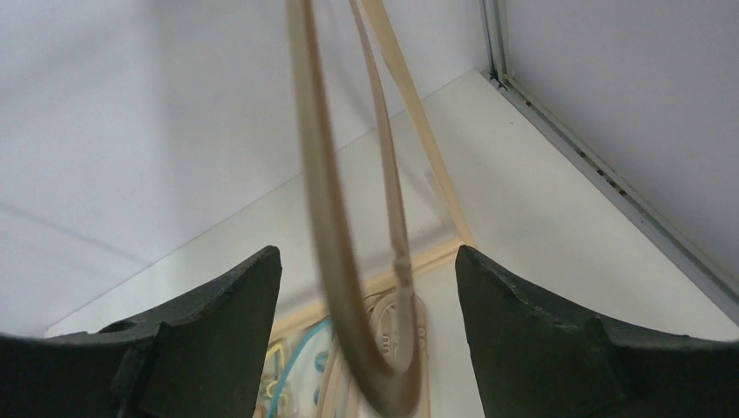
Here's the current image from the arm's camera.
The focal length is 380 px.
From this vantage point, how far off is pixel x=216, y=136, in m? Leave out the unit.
0.643

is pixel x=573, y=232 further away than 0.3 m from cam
yep

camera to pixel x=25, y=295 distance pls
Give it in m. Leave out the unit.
0.754

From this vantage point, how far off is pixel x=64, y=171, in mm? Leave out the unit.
592

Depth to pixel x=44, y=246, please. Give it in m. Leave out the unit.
0.681

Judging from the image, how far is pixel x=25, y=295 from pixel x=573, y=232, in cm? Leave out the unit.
101.9

